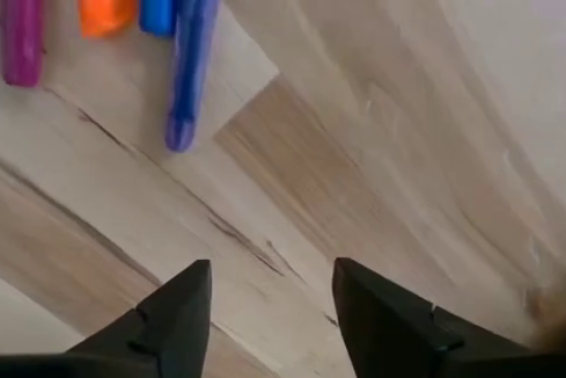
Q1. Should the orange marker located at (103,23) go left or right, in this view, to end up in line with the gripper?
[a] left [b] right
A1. b

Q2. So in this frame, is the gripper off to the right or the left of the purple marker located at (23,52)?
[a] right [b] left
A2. a

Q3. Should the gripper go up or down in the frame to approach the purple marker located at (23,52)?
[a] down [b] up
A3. b

